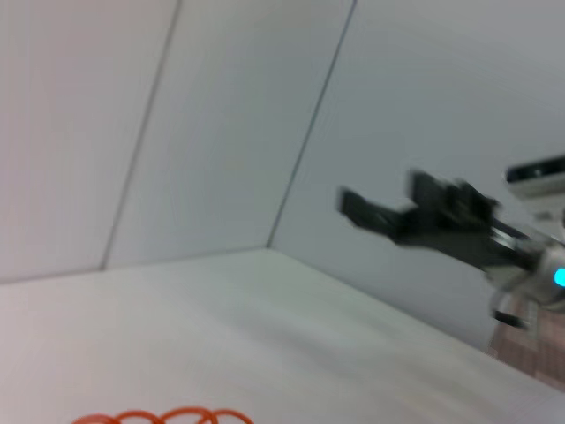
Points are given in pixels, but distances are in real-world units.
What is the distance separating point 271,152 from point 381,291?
28.5 centimetres

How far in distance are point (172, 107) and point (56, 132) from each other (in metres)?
0.143

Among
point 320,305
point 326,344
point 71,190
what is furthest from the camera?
point 320,305

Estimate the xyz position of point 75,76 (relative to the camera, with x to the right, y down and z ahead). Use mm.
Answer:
(-168, -116, 455)

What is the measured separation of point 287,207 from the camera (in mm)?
916

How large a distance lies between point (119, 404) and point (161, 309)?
17.1cm

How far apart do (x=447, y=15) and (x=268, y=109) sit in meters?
0.300

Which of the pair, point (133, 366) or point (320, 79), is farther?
point (320, 79)

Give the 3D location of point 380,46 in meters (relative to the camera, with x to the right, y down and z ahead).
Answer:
(0.160, -0.258, 0.832)

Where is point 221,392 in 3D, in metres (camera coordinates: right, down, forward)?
(-0.045, 0.144, 0.435)

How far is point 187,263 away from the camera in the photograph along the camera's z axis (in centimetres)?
70.2

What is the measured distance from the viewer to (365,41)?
2.758 ft

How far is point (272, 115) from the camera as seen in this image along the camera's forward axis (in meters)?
0.760

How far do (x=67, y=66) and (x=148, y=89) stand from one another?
0.100 metres

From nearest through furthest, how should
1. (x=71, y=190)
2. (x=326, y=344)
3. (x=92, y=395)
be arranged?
(x=92, y=395) < (x=71, y=190) < (x=326, y=344)

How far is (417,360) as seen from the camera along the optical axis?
657mm

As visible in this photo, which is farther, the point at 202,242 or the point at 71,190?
the point at 202,242

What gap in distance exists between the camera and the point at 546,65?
0.746 meters

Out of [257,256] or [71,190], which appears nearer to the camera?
[71,190]

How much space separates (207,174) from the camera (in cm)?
68.0

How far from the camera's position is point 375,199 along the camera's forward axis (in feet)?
2.798

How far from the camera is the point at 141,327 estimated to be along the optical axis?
0.493 m

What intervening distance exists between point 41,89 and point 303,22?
409mm
